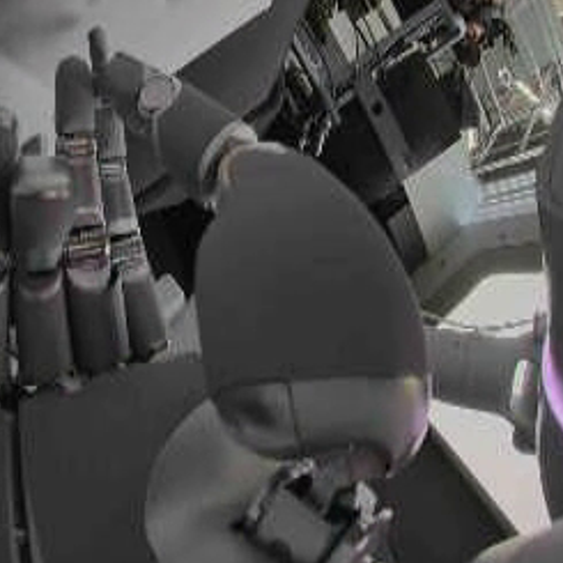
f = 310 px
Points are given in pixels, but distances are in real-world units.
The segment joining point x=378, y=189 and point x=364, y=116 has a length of two hundred thirty-four millimetres.
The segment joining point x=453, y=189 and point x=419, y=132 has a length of three thousand twelve millimetres.
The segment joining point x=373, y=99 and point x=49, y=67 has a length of one thousand one hundred fifty-six millimetres.
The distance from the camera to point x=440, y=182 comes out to three thousand six hundred thirty-one millimetres.
